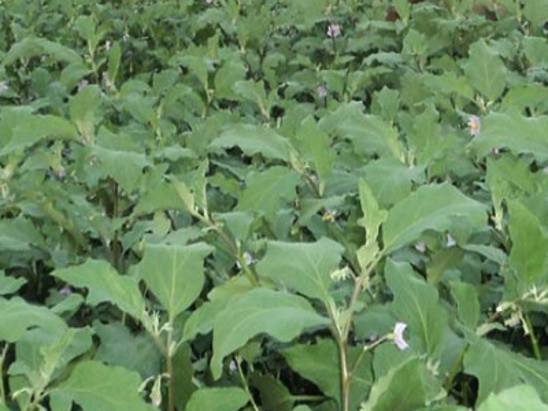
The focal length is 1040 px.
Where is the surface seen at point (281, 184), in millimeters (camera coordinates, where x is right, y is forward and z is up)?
(11, 1447, 30)

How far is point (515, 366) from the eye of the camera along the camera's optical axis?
107 cm

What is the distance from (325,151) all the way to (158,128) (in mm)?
622

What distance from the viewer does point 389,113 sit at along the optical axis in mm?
2016

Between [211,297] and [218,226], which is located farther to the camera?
[218,226]

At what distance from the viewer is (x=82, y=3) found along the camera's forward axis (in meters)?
4.16

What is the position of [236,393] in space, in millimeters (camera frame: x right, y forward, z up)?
(-38, 1068, -193)

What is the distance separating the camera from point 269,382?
1237 millimetres

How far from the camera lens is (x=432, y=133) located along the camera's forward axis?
1.63m

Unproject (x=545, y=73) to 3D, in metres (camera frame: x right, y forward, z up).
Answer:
(0.69, 2.60, 0.33)

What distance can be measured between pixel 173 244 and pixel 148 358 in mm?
137

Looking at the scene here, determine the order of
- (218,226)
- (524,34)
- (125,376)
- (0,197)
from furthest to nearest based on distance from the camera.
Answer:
(524,34)
(0,197)
(218,226)
(125,376)

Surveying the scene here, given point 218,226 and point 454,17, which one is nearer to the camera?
point 218,226

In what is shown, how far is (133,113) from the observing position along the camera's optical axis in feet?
7.02

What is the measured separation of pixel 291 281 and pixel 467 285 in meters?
0.23

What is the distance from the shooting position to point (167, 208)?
152cm

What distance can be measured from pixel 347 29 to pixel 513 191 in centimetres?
243

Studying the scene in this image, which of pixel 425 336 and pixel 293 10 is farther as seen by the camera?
pixel 293 10

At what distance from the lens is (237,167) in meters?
2.00

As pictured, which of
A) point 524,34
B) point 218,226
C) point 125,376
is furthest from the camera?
point 524,34

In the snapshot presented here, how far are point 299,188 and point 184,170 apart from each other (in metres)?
0.24

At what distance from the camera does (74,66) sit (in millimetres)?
2605

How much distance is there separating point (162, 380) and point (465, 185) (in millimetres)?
752
